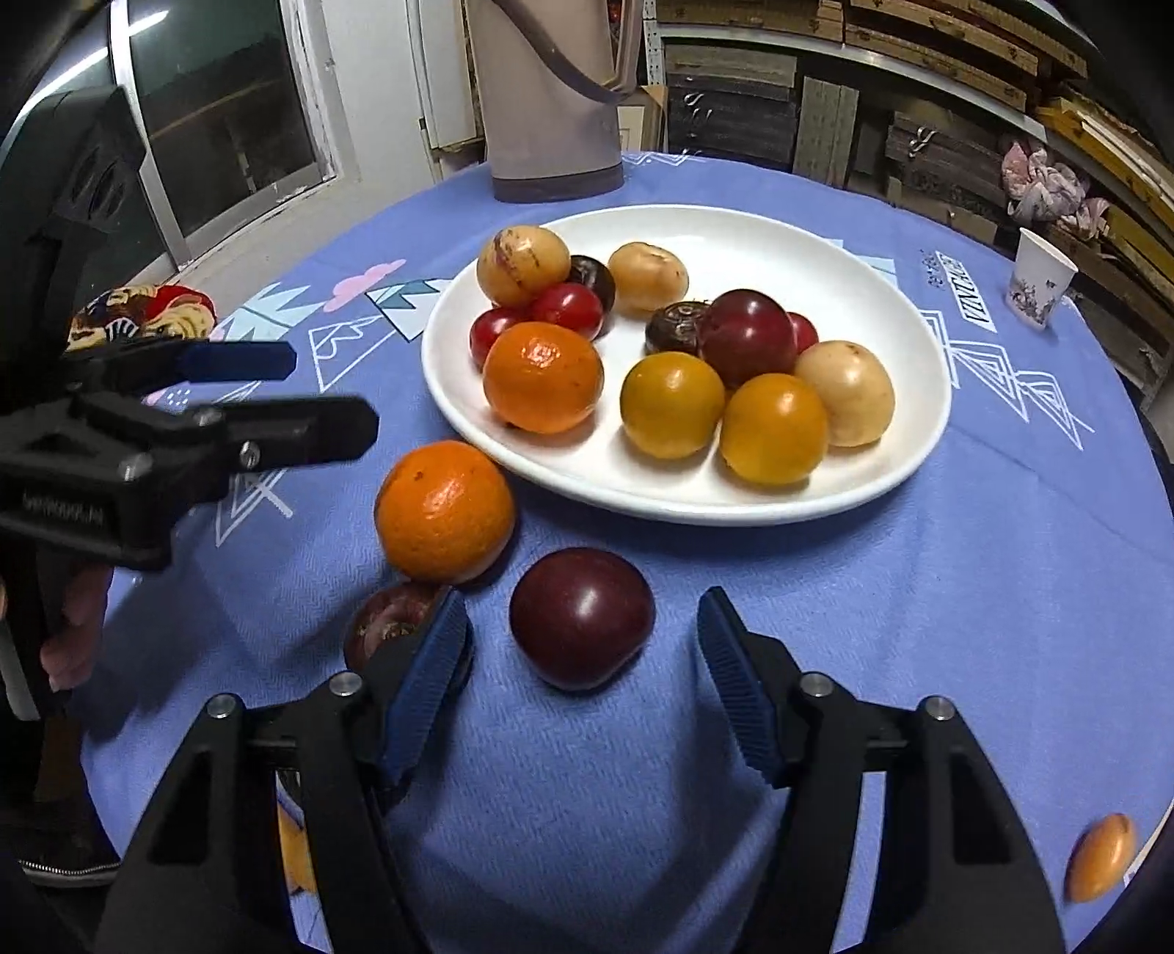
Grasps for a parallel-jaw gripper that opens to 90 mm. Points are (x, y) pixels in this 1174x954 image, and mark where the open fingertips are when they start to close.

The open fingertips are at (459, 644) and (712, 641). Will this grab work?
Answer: Yes

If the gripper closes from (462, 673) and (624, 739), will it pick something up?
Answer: No

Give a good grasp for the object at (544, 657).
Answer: [[475, 636], [696, 628]]

